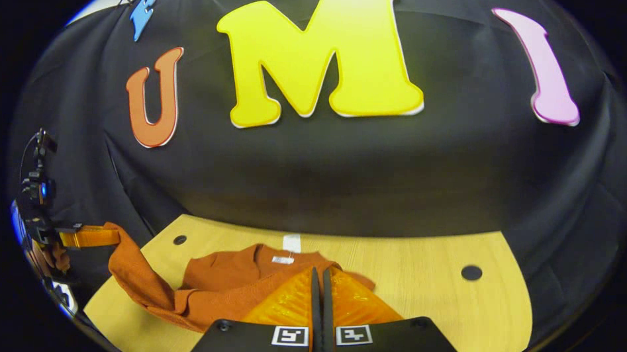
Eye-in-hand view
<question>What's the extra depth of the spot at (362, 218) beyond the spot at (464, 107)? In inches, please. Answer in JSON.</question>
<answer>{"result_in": 8}</answer>
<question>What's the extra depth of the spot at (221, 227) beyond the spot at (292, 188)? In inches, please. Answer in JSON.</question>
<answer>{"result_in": 8}</answer>
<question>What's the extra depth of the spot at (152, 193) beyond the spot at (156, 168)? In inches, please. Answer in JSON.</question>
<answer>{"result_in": 5}</answer>
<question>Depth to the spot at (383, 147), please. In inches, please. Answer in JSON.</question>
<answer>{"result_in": 14}</answer>
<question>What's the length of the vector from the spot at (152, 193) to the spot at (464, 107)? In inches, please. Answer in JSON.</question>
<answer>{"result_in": 40}</answer>
